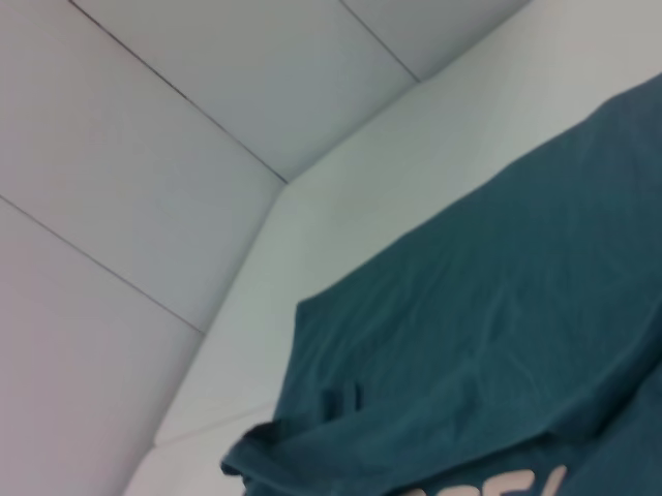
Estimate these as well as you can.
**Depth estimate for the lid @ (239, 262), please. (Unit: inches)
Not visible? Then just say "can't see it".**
can't see it

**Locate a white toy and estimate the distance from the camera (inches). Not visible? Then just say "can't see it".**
can't see it

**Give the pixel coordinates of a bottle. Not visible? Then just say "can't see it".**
can't see it

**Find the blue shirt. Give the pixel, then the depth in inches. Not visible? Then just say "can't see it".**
(498, 340), 18.7 in

